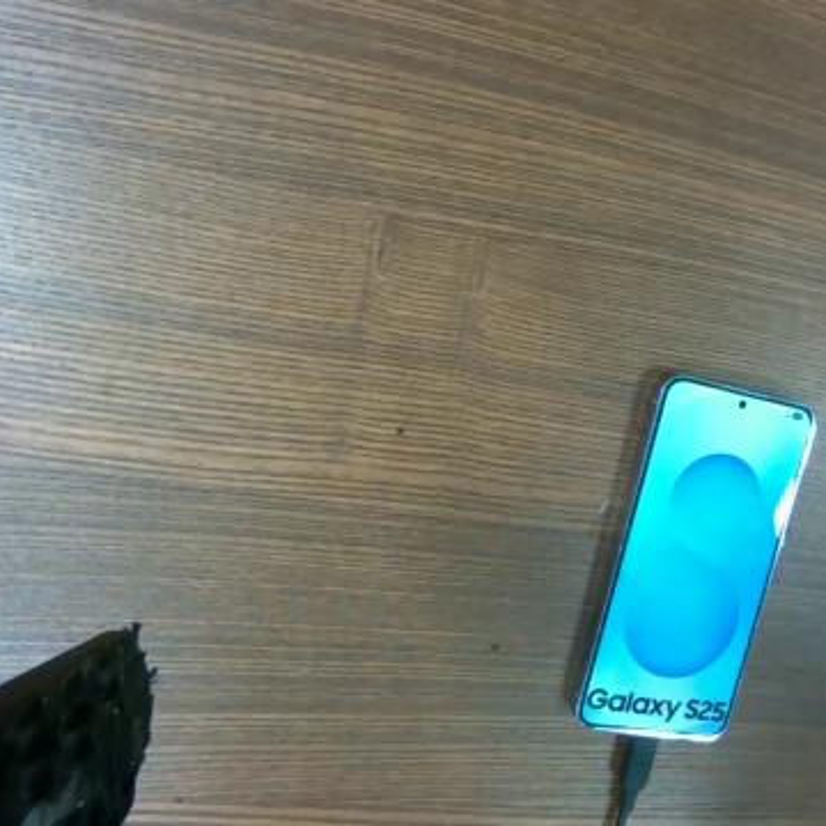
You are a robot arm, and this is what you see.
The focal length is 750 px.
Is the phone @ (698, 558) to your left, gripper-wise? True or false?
False.
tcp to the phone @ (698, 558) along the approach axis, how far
~6.8 inches.
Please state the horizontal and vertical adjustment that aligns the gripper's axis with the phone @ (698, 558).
3.0 inches to the right; 4.4 inches down.
